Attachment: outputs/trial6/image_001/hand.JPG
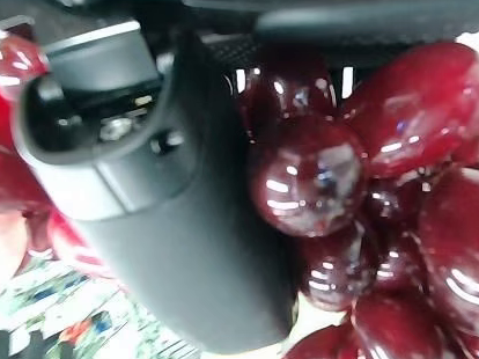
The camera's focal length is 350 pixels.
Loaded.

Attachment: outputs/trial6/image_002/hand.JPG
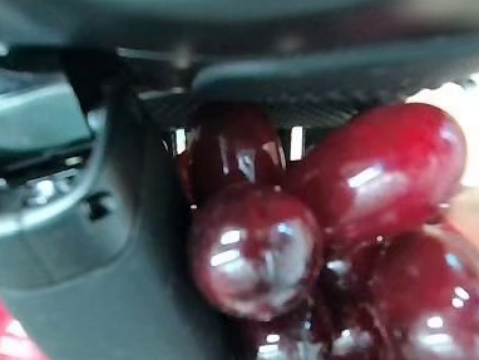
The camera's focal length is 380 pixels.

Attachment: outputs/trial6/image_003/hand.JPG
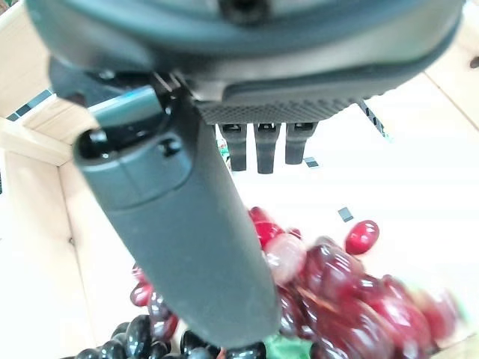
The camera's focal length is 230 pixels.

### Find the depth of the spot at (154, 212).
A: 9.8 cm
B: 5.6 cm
B

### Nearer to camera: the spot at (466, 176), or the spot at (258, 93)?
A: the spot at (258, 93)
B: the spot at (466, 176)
A

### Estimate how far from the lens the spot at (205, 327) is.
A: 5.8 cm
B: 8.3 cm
B

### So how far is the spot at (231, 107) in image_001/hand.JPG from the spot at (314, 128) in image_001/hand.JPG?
1.6 cm

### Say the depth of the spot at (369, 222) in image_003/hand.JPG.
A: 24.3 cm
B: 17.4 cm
B

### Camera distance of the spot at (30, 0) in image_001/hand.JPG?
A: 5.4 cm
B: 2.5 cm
A

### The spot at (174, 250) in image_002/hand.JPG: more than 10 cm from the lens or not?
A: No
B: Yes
A

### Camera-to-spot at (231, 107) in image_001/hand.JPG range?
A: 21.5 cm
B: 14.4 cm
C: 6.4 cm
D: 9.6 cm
C

